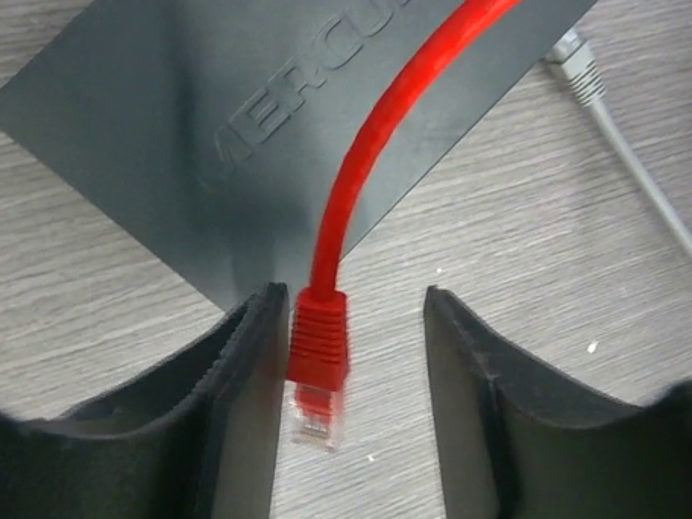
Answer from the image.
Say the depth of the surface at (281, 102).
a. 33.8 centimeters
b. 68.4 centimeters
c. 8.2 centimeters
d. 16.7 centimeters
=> d.
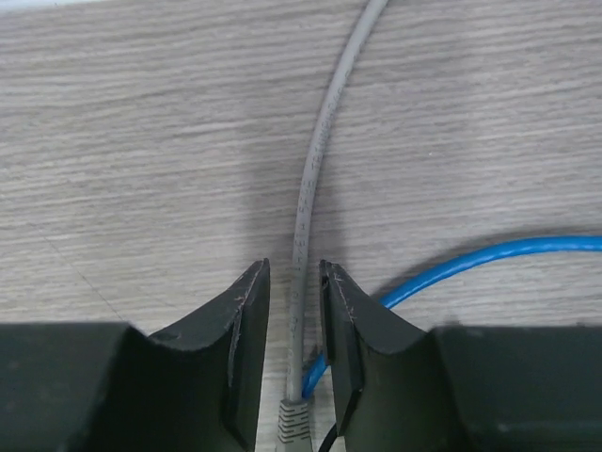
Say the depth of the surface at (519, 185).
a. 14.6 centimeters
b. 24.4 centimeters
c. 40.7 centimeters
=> a.
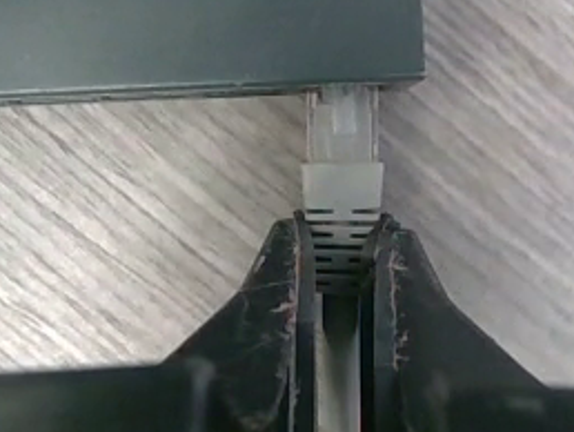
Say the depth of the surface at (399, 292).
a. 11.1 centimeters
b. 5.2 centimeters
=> a.
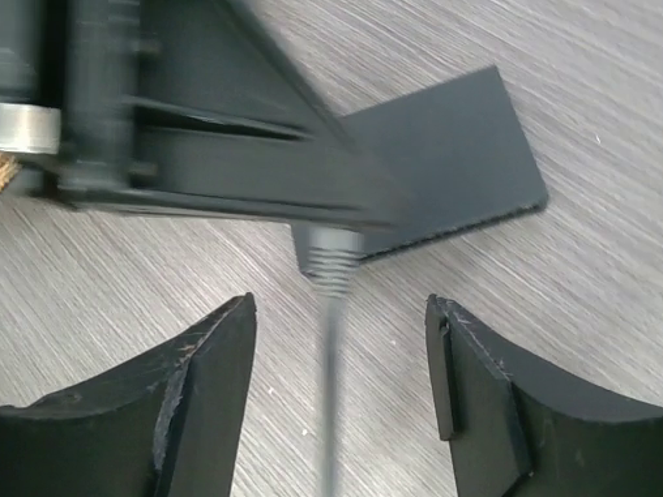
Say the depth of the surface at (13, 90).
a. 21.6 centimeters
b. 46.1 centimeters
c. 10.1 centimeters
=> c.
